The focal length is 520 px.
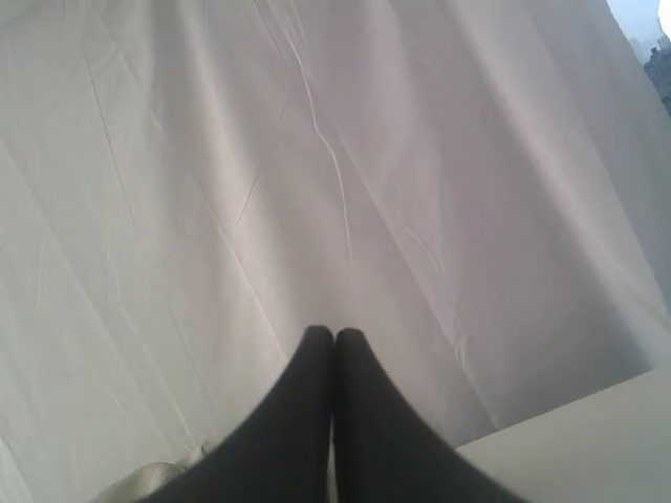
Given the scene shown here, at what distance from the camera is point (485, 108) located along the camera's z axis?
2.310ft

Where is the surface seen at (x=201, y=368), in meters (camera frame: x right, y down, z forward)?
(-0.194, 0.205, 0.759)

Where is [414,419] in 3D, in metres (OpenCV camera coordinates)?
(0.012, 0.030, 0.080)

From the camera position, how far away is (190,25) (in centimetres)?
72.7

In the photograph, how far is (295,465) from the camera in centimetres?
6.6

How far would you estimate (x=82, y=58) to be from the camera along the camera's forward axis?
75.6 cm

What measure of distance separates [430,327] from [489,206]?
0.189 metres

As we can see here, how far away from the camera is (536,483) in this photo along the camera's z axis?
0.574 metres

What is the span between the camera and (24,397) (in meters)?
0.790

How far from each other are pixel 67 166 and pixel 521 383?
727 mm

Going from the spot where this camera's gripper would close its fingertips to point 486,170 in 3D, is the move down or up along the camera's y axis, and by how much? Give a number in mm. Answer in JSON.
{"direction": "up", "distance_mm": 112}

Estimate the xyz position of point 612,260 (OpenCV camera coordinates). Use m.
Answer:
(0.368, 0.042, 0.690)

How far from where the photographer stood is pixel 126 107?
2.462 feet

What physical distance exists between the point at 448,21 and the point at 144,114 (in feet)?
1.455

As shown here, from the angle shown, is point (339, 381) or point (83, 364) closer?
point (339, 381)

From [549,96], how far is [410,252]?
0.274m

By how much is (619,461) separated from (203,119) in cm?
65.4

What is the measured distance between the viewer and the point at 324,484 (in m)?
0.061

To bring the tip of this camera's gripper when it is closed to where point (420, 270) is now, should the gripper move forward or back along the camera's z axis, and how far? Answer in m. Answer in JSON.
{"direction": "forward", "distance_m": 0.613}

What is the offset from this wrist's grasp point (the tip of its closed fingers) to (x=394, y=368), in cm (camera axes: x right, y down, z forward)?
(8.7, 17.0, 62.8)

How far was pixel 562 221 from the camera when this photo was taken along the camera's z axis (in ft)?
2.300

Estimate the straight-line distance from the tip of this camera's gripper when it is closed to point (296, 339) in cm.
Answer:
62.8

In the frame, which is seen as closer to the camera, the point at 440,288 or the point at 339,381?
the point at 339,381

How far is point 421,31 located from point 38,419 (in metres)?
0.800
